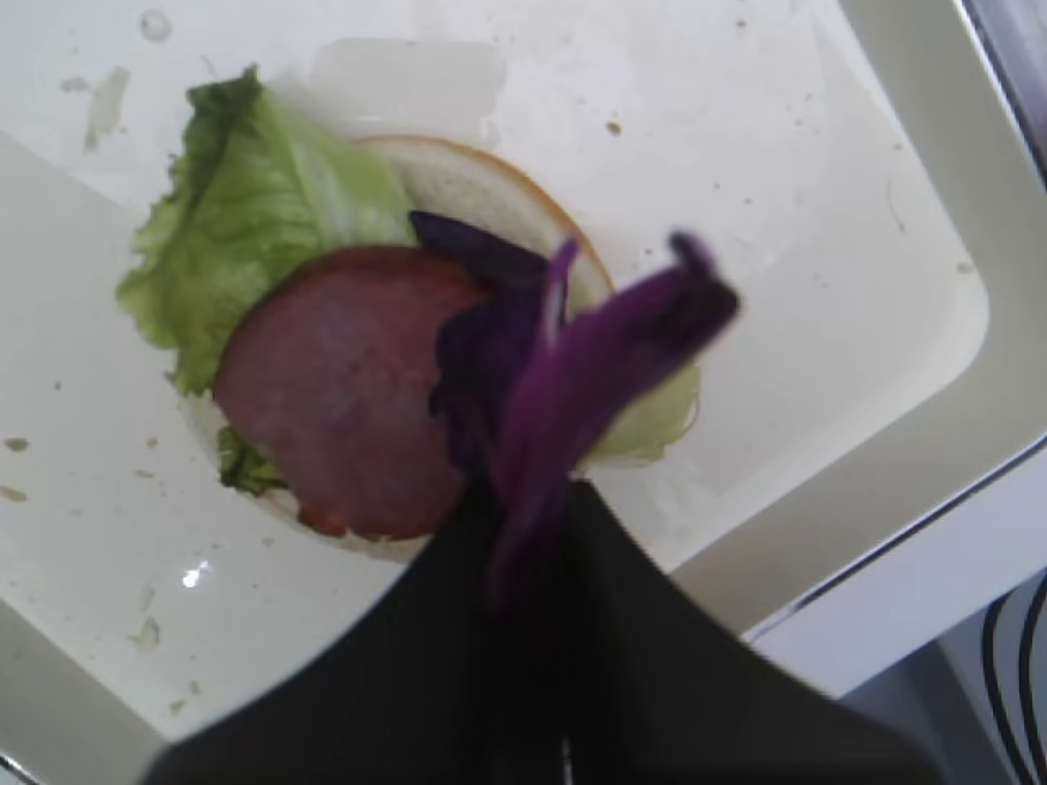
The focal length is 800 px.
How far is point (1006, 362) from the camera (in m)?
0.19
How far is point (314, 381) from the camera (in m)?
0.15
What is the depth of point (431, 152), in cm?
15.7
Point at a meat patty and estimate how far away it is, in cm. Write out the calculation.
Pixel: (329, 375)
Edge pixels: (220, 372), (427, 399)
Size in the image = sqrt((427 - 220)**2 + (399 - 372)**2) = 209 px
Real size ~ 3.8 cm
Depth = focal length * real size / size in the image = 800 * 3.8 / 209 = 14.5 cm
